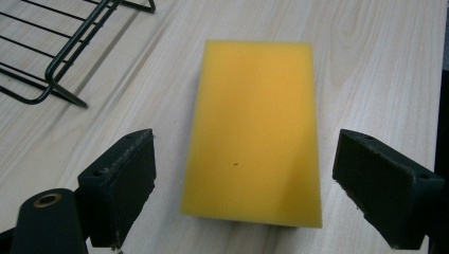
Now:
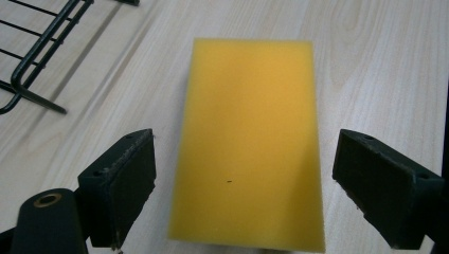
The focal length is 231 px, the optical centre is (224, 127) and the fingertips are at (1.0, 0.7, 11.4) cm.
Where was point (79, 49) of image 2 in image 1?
[100, 51]
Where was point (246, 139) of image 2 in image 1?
[250, 131]
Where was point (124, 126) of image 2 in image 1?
[139, 120]
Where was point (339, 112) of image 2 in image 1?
[338, 109]
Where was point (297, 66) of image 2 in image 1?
[297, 65]
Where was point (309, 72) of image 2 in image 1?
[309, 70]
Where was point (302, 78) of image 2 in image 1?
[302, 76]
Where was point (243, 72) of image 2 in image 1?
[248, 71]
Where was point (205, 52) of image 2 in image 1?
[215, 53]
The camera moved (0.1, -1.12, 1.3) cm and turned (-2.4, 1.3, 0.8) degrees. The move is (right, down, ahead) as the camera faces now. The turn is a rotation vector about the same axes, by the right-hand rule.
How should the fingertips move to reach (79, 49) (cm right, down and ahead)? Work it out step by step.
Same point in image 1: (100, 51)
Lens distortion: small
Corrected for the turn = (100, 51) rotated by (2.4, -1.3, -0.8) degrees = (90, 41)
Disparity in x = 90 - 79 = 11 px
Pixels from centre = 90 - 224 = -134 px
Depth = (focal length × move right - pixels from centre × move ahead) / disparity = (231 × 0.1 - (-134) × 1.3) / 11 = (23.1 - (-174.2)) / 11 = 197.3 / 11 = 17.9 cm
Right of the camera ≈ -11.4 cm
Down from the camera ≈ -6.1 cm
Offset = (right, down, depth) - fingertips = (-11.4, -6.1, 17.9) - (1.0, 0.7, 11.4) = (-12.4, -6.8, 6.5) cm
Between the fingers? no
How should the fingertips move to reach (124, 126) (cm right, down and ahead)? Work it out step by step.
Same point in image 1: (139, 120)
Lens distortion: small
Corrected for the turn = (139, 120) rotated by (2.4, -1.3, -0.8) degrees = (133, 111)
Disparity in y = 111 - 126 = -15 px
Pixels from centre = 111 - 127 = -16 px
Depth = (focal length × move down - pixels from centre × move ahead) / disparity = (231 × (-1.12) - (-16) × 1.3) / (-15) = (-258.72 - (-20.8)) / (-15) = -237.92 / (-15) = 15.9 cm
Right of the camera = (x - centre x) × depth / focal length = (124 - 224) × 15.9 / 231 = -6.9 cm
Down from the camera = (y - centre y) × depth / focal length = (126 - 127) × 15.9 / 231 = -0.1 cm
Offset = (right, down, depth) - fingertips = (-6.9, -0.1, 15.9) - (1.0, 0.7, 11.4) = (-7.9, -0.8, 4.5) cm
Between the fingers? no
